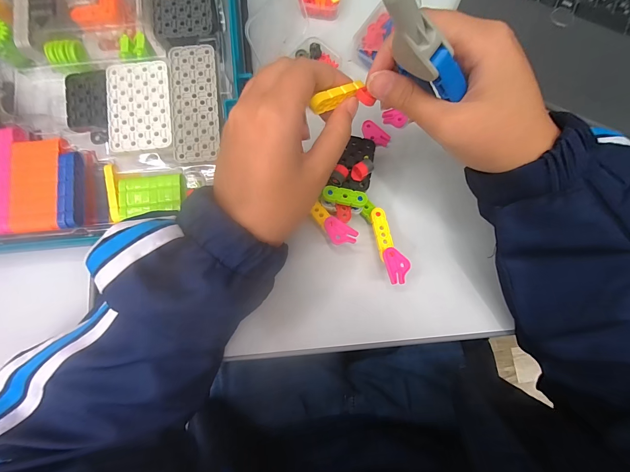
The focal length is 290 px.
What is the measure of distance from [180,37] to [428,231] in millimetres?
276

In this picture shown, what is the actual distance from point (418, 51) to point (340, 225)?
0.133 m

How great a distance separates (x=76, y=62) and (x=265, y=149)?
22.3 cm

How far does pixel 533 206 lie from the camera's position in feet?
0.604

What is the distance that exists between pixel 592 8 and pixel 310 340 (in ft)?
1.396

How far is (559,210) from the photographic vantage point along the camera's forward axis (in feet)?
0.579

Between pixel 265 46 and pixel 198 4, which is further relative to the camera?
pixel 265 46

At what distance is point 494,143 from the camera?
0.547 feet

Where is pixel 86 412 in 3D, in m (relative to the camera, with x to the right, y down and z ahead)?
(-0.141, 0.109, 0.180)

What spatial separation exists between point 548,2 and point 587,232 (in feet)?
0.880

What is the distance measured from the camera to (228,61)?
0.808 feet

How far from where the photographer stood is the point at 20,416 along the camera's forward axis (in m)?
0.184

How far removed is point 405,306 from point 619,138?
186 mm

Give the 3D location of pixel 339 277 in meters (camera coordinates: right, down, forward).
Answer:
(0.023, 0.038, 0.266)

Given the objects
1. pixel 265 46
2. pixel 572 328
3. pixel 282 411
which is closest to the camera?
pixel 572 328

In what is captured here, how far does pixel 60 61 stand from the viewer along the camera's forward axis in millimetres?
244

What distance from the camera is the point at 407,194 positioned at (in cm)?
27.6

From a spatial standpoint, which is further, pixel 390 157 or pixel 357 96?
pixel 390 157

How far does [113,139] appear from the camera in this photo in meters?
0.234

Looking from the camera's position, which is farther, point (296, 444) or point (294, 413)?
point (294, 413)

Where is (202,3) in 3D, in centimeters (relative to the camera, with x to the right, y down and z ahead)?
(-9.6, -19.9, 24.9)

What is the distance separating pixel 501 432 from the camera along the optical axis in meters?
0.239

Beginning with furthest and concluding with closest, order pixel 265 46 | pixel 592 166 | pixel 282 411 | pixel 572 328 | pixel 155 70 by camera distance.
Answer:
pixel 282 411 → pixel 265 46 → pixel 155 70 → pixel 572 328 → pixel 592 166
